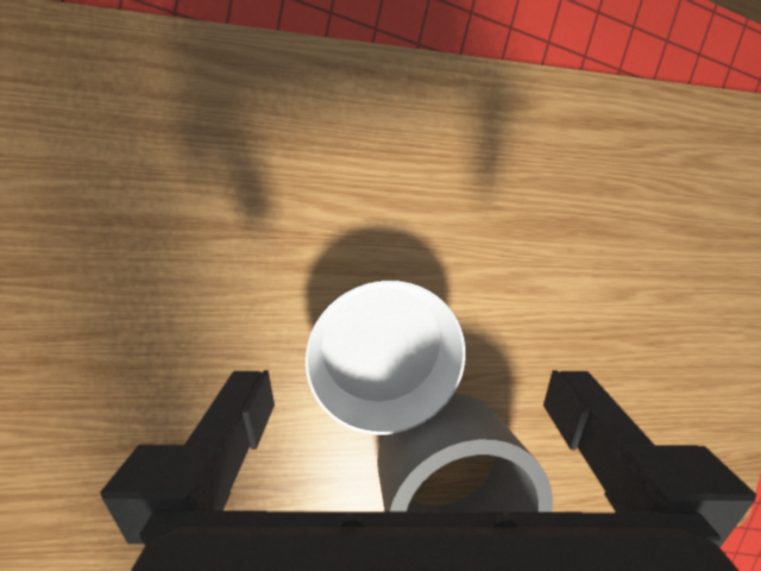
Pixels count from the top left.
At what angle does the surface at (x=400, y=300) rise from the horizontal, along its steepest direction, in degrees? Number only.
0

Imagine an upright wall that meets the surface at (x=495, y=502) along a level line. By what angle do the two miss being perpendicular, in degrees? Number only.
90

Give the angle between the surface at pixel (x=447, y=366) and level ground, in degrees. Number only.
75

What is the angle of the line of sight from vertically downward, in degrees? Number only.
12

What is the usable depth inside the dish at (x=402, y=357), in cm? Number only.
2.3

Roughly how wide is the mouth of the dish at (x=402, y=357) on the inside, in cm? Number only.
8.5

